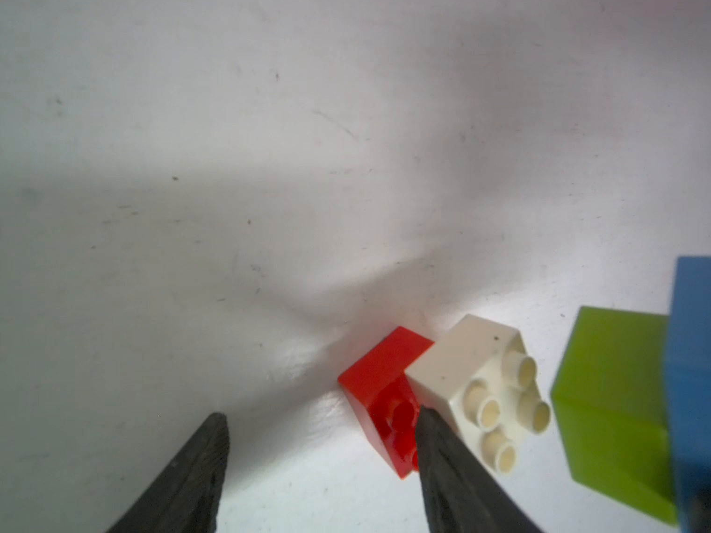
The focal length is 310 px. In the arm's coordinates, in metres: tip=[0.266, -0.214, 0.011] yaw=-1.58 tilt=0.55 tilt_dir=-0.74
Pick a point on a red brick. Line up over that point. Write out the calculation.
Red brick: pixel (385, 385)
Spot straight below the gripper: (320, 418)
Error right in the image ≈ 0.015 m
Error up in the image ≈ 0.013 m
Image right, in the arm's axes = (cos(yaw), sin(yaw)) = (cos(-1.58), sin(-1.58)) = (-0.009, -1.000)
Image up, in the arm's axes = (-sin(yaw), cos(yaw)) = (1.000, -0.009)
Move = error right × image right + error up × image up = 0.015 × (-0.009, -1.000) + 0.013 × (1.000, -0.009) = (0.013, -0.015) m
New position = tip + move = (0.266, -0.214) + (0.013, -0.015) = (0.279, -0.229) m
Length of the move = √(0.013² + (-0.015)²) = 0.01985 m
Lined up before the move (within 0.02 m)? 0.01985 < 0.02, so yes
